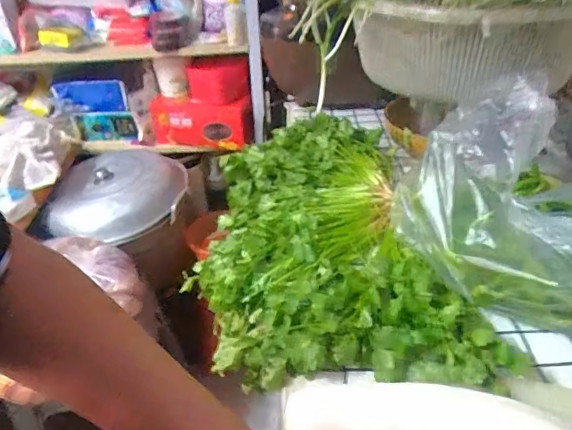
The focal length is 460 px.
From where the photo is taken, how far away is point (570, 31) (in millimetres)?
607

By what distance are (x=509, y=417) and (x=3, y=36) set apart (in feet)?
4.832

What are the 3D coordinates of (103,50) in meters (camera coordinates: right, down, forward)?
(-0.533, -0.479, 1.327)

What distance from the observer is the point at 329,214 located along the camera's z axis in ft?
2.037

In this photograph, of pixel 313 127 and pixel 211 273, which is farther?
pixel 313 127

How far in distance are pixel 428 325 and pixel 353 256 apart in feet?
0.455

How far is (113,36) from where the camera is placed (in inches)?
52.42

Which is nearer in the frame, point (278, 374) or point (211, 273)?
point (278, 374)

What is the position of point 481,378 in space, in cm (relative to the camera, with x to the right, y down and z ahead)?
(16.9, 14.1, 39.3)

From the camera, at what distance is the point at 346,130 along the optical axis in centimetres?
73.5

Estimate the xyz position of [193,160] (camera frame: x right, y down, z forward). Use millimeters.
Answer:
(-298, -175, 1467)

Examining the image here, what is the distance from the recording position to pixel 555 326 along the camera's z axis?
46.2 cm

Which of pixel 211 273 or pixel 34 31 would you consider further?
pixel 34 31

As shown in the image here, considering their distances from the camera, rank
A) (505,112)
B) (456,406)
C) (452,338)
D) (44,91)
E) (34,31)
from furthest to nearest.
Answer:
1. (44,91)
2. (34,31)
3. (505,112)
4. (452,338)
5. (456,406)

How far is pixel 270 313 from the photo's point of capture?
0.516 meters

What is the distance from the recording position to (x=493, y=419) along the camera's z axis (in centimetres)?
32.0

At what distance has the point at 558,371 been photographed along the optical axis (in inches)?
18.09

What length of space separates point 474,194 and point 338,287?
18.4cm

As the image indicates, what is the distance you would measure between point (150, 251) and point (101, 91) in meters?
0.496

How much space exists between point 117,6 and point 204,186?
1.926 ft

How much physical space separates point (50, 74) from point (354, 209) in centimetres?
116.3

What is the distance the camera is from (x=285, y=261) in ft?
1.864

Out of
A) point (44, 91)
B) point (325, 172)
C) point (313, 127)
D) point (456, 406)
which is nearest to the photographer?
point (456, 406)
